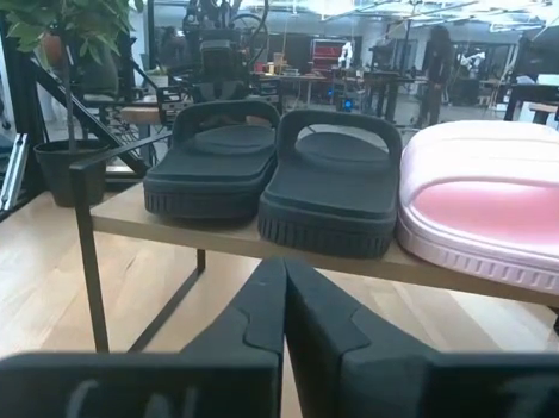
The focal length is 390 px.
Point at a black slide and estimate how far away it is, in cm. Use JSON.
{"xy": [328, 207], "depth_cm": 19.9}
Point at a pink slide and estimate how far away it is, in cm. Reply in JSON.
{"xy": [516, 195], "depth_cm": 20.0}
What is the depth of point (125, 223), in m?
0.248
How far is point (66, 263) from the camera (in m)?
0.489
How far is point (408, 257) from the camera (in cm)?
21.1
